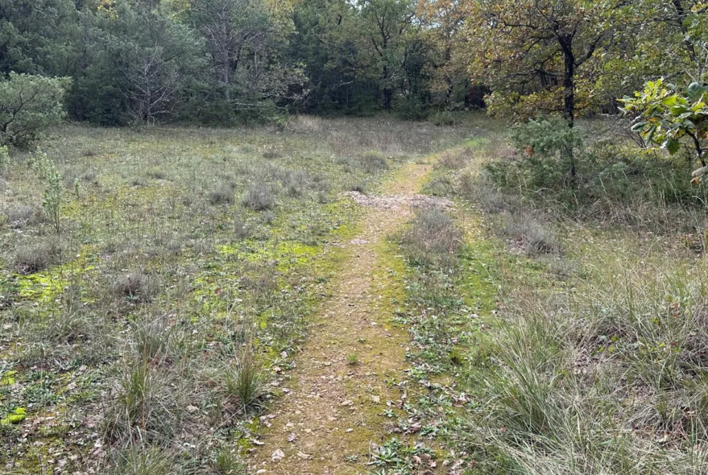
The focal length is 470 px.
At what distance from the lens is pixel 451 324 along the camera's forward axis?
5.66 meters

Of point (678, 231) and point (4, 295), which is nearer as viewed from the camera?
point (4, 295)

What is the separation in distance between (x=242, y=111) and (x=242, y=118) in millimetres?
457

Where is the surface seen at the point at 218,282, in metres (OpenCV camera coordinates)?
(-1.87, 0.63, 6.45)

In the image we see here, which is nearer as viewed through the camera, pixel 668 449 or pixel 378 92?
pixel 668 449

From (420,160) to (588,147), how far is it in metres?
7.66

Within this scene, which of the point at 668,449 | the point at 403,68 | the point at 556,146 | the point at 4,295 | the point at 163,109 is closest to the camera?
the point at 668,449

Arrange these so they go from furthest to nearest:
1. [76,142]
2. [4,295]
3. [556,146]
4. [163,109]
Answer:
[163,109] → [76,142] → [556,146] → [4,295]

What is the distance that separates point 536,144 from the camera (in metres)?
11.6

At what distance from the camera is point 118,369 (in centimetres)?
418

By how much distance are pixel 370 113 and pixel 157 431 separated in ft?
130

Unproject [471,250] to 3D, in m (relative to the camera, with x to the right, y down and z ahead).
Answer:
(2.09, 0.23, 8.29)

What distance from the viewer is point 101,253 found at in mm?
7142

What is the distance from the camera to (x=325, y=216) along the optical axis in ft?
34.0

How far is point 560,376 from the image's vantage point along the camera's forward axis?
3.86 m

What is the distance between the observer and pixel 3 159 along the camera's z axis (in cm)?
1260

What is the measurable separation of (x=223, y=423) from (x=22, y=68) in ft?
79.0

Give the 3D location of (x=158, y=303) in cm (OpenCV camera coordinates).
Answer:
(-236, 80, 562)

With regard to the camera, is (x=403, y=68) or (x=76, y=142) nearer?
(x=76, y=142)

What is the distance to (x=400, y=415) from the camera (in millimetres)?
4111

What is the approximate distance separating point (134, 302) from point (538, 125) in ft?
34.1

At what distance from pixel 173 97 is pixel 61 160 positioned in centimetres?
1433

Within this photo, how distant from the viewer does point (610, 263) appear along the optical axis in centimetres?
603
